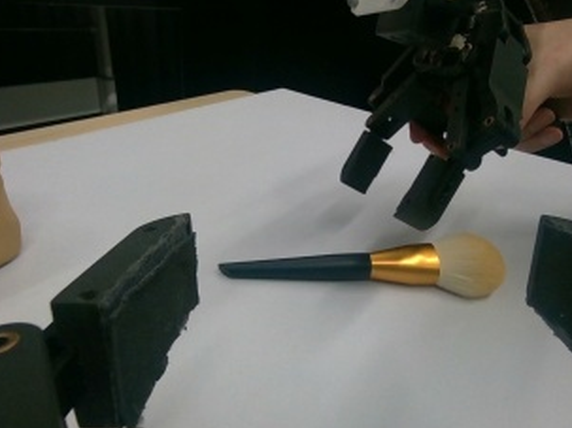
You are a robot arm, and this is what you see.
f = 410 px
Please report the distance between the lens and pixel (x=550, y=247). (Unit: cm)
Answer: 8 centimeters.
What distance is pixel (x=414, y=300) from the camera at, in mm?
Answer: 259 millimeters.
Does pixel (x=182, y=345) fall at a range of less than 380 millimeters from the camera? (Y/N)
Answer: Y.
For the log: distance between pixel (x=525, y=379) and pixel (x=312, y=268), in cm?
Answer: 14 centimeters.
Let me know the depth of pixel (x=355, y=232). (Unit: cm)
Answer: 33 centimeters.
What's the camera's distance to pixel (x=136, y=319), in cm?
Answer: 7 centimeters.
